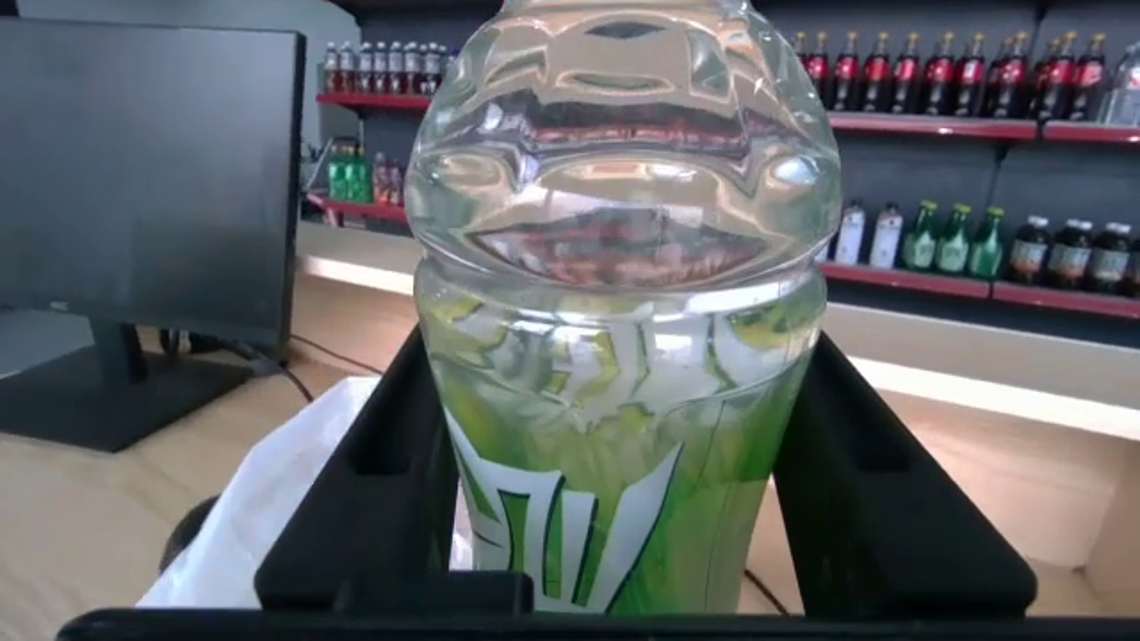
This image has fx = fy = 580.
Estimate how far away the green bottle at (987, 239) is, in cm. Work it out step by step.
Actual size: about 20.5 cm
Opposite edges: (983, 278), (991, 207)
Size in pixels = sqrt((991 - 983)^2 + (278 - 207)^2) = 71 px
Depth = focal length * actual size / size in pixels = 580 * 20.5 / 71 = 167.5 cm
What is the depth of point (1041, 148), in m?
1.597
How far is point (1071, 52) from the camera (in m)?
1.497
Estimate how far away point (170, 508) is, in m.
0.474
